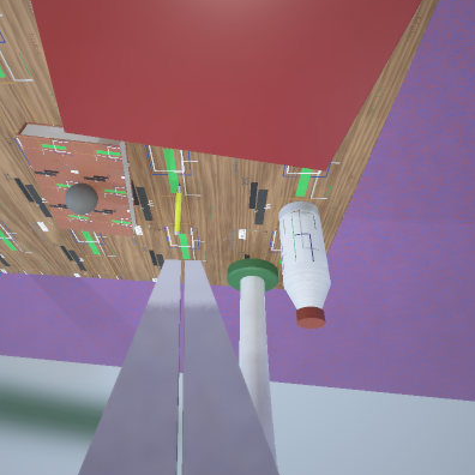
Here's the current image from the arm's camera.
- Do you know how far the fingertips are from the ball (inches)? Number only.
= 12.9
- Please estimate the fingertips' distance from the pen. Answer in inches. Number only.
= 14.6
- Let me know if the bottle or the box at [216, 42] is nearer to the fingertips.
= box
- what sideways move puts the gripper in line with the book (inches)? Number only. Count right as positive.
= -4.9
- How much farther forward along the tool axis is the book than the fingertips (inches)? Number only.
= 11.8
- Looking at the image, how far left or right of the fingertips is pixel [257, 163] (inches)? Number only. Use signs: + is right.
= 3.3
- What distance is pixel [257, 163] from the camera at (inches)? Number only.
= 15.4
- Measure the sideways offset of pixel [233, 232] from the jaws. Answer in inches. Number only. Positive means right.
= 2.8
